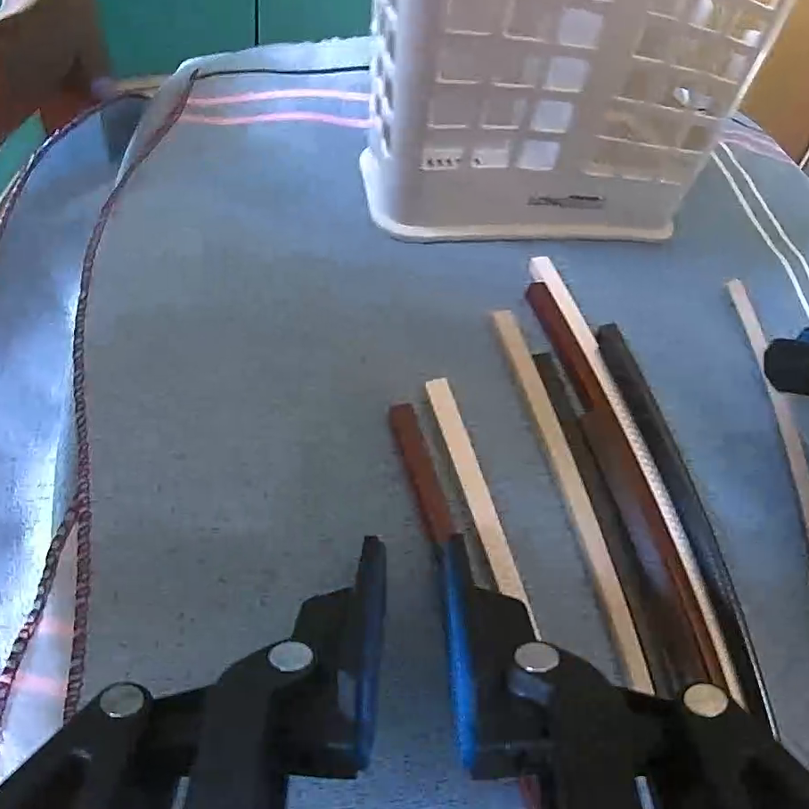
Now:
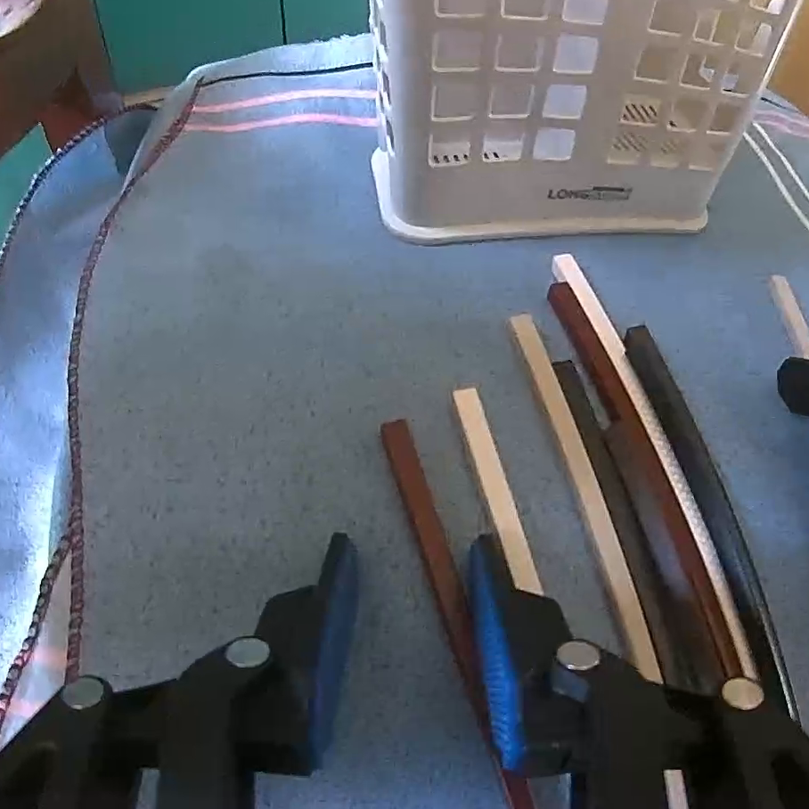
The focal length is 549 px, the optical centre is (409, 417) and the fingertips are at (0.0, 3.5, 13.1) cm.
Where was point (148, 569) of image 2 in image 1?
[153, 542]
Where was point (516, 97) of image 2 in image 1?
[509, 110]
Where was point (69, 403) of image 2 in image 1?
[75, 377]
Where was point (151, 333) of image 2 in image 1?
[153, 313]
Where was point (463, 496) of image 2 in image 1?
[447, 485]
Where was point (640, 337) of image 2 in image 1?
[610, 334]
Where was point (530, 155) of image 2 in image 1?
[516, 164]
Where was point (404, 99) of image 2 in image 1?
[407, 106]
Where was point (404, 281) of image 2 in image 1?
[392, 275]
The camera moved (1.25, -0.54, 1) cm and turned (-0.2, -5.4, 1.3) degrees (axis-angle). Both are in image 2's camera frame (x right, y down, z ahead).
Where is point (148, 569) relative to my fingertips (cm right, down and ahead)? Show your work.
Match in image 1: (153, 542)
Lens distortion: too large to triangulate
Estimated depth ≈ 11.6 cm
Right of the camera ≈ -6.2 cm
Down from the camera ≈ 3.6 cm
From the fingertips = (right, down, depth) - fingertips = (-6.2, 3.6, 11.6) - (0.0, 3.5, 13.1) = (-6.2, 0.1, -1.5) cm
Is that point where the fingertips would close? no
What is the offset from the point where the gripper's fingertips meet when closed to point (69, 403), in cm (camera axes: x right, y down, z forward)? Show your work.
Match in image 1: (75, 377)
Lens distortion: noticeable, but triangulation still works here
Without the rotation = (75, 377) rotated by (0.2, 5.4, -1.3) degrees = (141, 384)
Disparity in x = 141 - 69 = 72 px
Pixels from centre = 141 - 409 = -268 px
Depth = (focal length · move right - pixels from centre · move ahead) / disparity = (549 · 1.25 - (-268) · 1) / 72 = (686.25 - (-268)) / 72 = 954.25 / 72 = 13.3 cm
Right of the camera ≈ -9.6 cm
Down from the camera ≈ -0.4 cm
From the fingertips = (right, down, depth) - fingertips = (-9.6, -0.4, 13.3) - (0.0, 3.5, 13.1) = (-9.6, -3.9, 0.2) cm
Is that point where the fingertips would close? no
